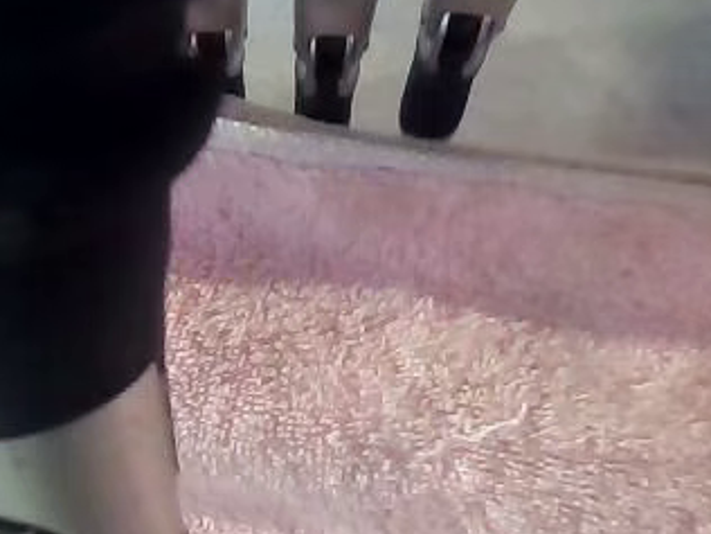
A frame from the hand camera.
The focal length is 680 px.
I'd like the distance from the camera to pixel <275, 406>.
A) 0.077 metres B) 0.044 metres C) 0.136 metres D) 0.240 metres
C)

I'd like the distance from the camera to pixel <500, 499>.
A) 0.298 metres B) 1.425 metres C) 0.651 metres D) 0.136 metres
D)

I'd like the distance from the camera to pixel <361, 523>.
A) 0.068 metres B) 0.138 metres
B)

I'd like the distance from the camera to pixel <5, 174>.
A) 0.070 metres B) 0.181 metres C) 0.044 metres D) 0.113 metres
C)

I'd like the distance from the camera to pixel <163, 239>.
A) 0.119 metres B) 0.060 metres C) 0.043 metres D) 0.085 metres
B)

